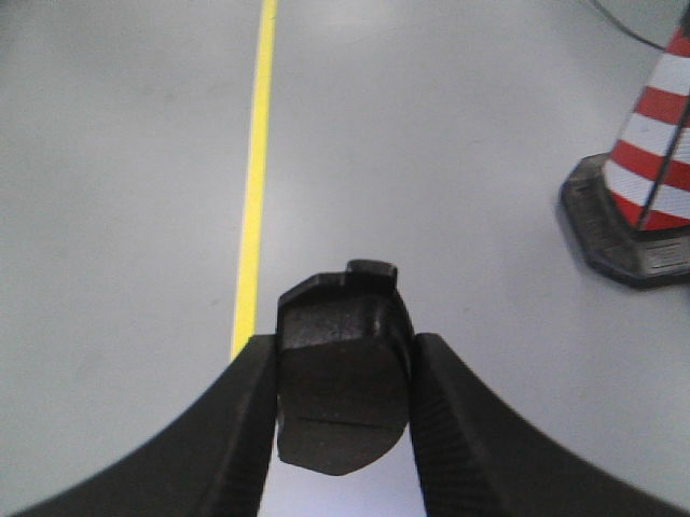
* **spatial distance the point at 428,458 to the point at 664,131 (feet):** 3.6
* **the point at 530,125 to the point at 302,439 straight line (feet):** 4.7
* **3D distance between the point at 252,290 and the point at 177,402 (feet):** 1.0
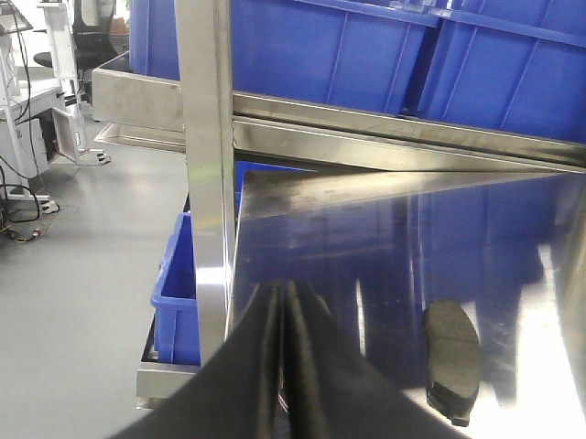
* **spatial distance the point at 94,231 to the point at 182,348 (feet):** 4.1
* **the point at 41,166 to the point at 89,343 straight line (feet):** 4.1
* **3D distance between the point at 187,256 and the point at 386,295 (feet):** 2.4
